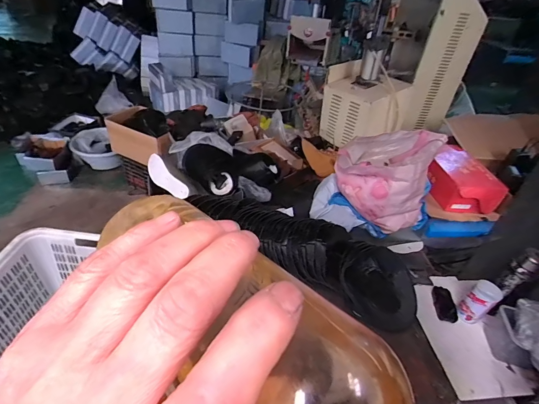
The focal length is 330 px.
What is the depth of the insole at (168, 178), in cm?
114.2
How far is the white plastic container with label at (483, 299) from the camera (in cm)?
93.7
